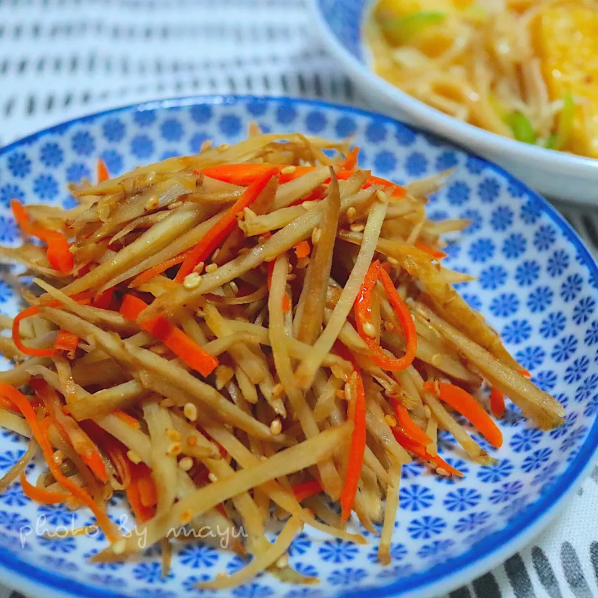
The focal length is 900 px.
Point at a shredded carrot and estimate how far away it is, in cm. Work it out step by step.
Pixel: (355, 448)
Endpoints: (345, 520), (359, 370)
Apparent span = sqrt((359 - 345)**2 + (520 - 370)**2) = 151 px
Actual span ~ 4.0 cm
Distance = focal length * actual span / apparent span = 900 * 4.0 / 151 = 23.8 cm
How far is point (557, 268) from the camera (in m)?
0.31
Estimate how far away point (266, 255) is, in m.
0.25
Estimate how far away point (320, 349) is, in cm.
24.3
